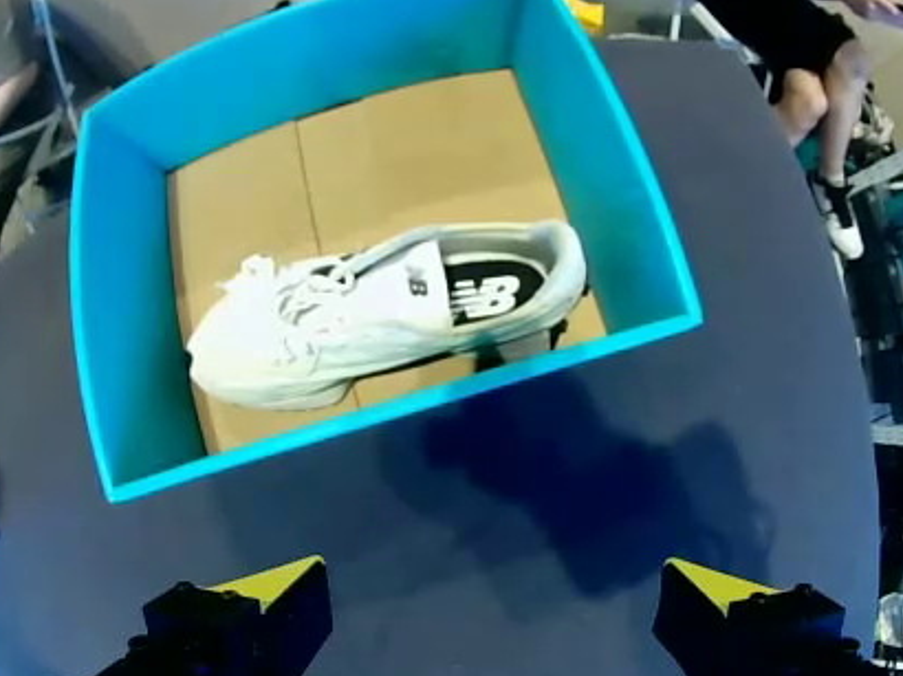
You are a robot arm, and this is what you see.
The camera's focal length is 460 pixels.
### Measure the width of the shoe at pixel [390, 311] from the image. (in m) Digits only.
0.077

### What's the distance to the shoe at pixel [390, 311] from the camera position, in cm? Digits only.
26.1

